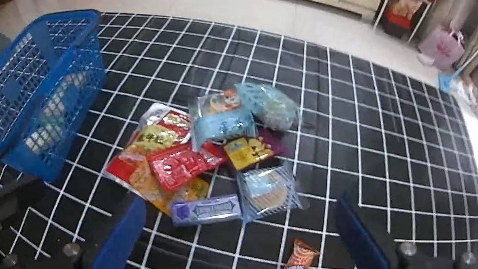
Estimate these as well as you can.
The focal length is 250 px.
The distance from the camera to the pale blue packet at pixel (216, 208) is 10.7 inches.
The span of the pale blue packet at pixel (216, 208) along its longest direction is 3.1 inches.
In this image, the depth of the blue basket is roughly 8.3 inches.
